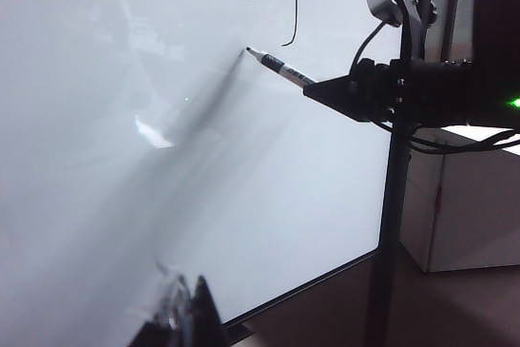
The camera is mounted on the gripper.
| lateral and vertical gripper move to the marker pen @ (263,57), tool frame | 0.045 m to the right, 0.104 m down |
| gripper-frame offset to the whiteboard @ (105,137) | 0.123 m to the left, 0.152 m down, 0.314 m forward |
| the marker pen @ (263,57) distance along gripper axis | 0.420 m |
